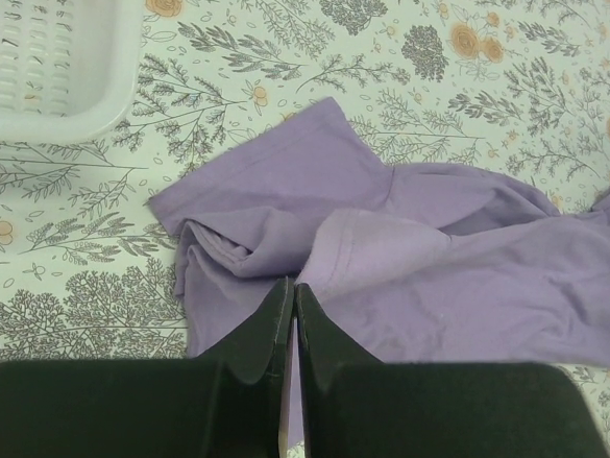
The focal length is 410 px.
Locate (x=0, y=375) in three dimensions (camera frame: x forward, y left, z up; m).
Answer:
(0.032, 0.025, -0.012)

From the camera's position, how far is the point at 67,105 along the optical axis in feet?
0.959

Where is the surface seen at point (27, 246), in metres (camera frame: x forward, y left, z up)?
(0.275, 0.192, -0.012)

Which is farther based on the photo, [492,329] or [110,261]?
[492,329]

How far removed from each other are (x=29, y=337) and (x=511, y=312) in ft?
1.446

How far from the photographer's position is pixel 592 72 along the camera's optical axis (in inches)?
21.30

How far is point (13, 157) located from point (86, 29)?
4.35 inches

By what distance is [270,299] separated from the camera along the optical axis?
4.80 inches

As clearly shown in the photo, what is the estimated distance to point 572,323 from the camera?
1.542 ft

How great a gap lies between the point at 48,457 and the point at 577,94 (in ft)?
2.104

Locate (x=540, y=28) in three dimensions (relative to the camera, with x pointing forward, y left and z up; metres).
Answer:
(0.511, -0.290, 0.246)

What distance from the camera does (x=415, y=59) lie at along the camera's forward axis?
428 millimetres

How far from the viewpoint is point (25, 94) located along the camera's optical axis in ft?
0.927

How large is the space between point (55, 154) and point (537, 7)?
561mm

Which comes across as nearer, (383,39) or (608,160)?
(383,39)

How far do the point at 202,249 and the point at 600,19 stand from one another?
0.612 metres

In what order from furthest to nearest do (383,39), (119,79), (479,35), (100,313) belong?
(479,35)
(383,39)
(100,313)
(119,79)

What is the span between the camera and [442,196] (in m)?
0.414

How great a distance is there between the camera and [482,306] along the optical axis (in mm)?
421

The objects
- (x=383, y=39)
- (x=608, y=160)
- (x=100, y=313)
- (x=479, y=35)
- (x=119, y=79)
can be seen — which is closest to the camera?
(x=119, y=79)

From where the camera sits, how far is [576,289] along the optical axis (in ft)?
1.556

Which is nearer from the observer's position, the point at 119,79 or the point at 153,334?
the point at 119,79

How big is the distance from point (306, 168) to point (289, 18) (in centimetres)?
14.1
